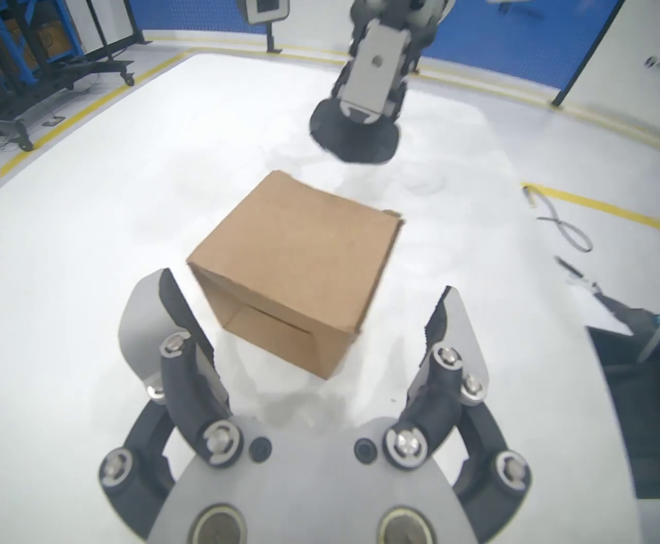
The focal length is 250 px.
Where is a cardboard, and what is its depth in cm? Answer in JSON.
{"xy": [290, 271], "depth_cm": 10.5}
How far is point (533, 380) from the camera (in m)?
0.17
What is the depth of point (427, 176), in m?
0.31
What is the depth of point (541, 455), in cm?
14.3
